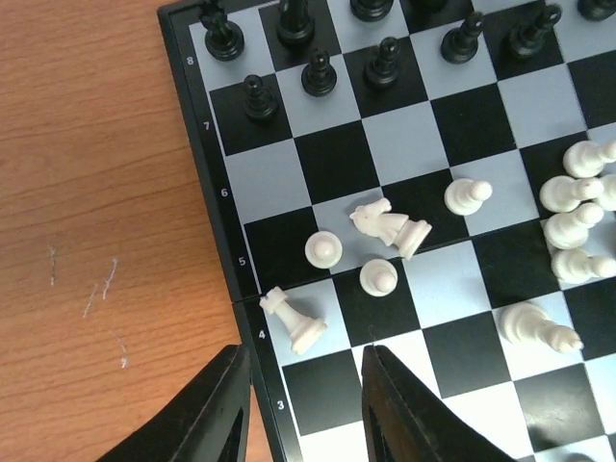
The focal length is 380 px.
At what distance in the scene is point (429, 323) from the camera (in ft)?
0.534

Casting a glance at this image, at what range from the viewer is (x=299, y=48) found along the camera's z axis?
171mm

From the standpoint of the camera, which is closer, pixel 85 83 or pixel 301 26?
pixel 301 26

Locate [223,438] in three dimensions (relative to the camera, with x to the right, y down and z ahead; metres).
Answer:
(-0.016, 0.040, 0.073)

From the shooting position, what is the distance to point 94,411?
0.182 m

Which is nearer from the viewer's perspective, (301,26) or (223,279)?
(301,26)

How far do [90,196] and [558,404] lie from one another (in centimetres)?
23.6

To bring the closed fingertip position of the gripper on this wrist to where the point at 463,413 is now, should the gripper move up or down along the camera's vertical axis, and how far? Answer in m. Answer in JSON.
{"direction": "down", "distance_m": 0.043}

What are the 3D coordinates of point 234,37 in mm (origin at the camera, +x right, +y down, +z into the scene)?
(-31, -86, 165)

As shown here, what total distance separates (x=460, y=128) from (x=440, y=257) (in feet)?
0.190

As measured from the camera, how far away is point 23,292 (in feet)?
0.608

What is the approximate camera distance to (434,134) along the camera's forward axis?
0.167 meters

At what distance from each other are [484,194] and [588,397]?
10.1 centimetres

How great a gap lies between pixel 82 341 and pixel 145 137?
0.106 metres

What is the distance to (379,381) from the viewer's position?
0.075m

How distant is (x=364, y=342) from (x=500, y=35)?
0.493 ft

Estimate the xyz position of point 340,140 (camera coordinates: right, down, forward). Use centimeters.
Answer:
(1.6, -4.1, 16.8)

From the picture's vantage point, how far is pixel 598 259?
0.466 ft

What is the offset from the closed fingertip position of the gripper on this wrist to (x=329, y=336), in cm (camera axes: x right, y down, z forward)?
(1.0, 1.1, 6.9)

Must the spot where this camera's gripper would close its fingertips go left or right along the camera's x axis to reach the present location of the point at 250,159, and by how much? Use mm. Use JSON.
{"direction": "left", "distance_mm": 25}

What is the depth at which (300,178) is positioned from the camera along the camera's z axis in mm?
168

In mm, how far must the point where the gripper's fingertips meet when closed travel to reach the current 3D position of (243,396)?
17

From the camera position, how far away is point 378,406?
78mm

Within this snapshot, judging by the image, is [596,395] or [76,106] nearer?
[596,395]

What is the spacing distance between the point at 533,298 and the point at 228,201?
0.460ft
